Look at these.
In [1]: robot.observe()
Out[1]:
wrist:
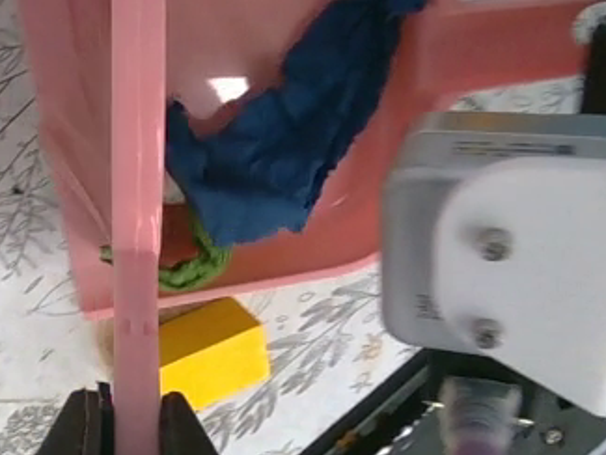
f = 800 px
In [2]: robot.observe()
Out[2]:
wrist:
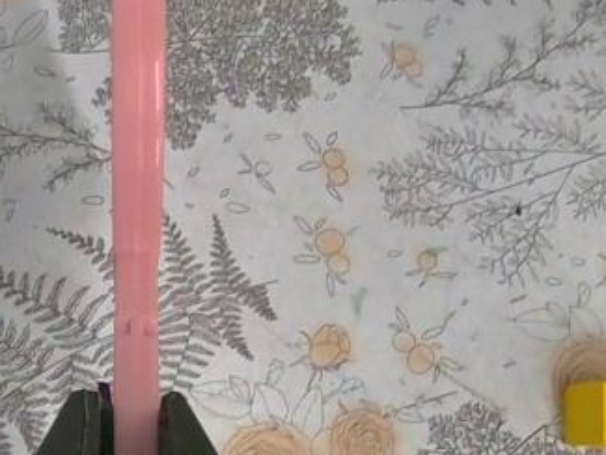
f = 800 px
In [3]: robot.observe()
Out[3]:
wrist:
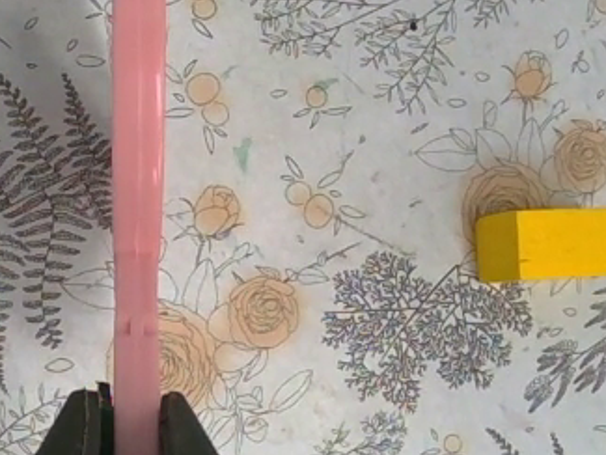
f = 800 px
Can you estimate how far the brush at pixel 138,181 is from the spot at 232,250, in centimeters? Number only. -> 14.9
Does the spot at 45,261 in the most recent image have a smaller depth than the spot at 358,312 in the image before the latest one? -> Yes
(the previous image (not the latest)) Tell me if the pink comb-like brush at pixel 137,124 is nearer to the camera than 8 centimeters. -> No
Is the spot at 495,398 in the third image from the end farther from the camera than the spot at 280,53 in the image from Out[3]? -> No
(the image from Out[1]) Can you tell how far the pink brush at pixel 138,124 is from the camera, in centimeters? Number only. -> 12.8
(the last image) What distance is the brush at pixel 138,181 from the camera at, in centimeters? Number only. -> 14.1
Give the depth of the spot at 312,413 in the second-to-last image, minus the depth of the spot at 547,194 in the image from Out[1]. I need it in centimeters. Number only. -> 18.7
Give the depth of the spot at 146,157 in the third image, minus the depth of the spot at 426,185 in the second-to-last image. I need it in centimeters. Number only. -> -22.4
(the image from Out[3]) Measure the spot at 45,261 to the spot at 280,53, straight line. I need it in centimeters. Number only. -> 11.5
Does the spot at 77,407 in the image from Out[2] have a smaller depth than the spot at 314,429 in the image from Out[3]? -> Yes
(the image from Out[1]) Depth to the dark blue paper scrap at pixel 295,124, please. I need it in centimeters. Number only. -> 26.4
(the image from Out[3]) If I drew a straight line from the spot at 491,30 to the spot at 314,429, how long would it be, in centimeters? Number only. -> 17.0
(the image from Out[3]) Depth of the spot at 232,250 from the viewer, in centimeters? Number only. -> 28.9
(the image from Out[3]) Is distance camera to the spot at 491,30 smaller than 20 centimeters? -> No
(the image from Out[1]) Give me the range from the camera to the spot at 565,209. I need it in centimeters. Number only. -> 13.7
